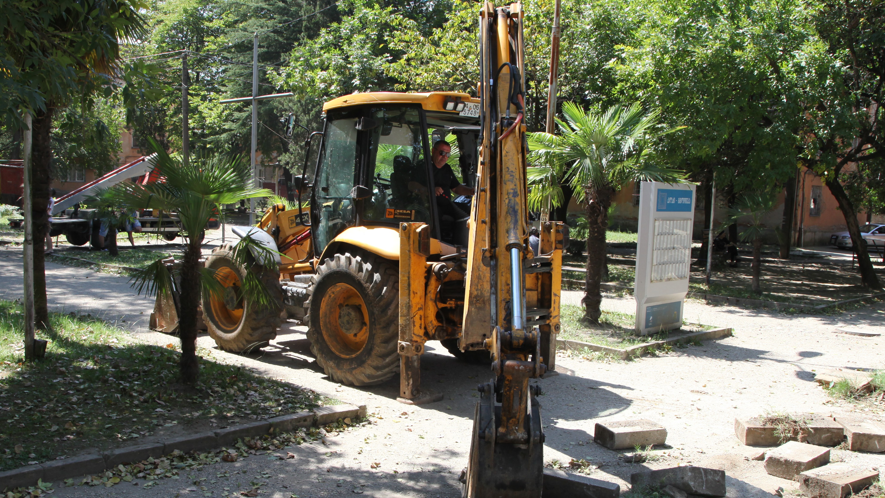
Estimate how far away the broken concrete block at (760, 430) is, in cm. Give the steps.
Edges: (736, 436), (778, 436)
True span ≈ 37.9 cm
Apparent span = 778 − 736 = 42 px
Focal length ≈ 800 px
Distance = focal length × true span / apparent span = 800 × 37.9 / 42 = 721.9 cm
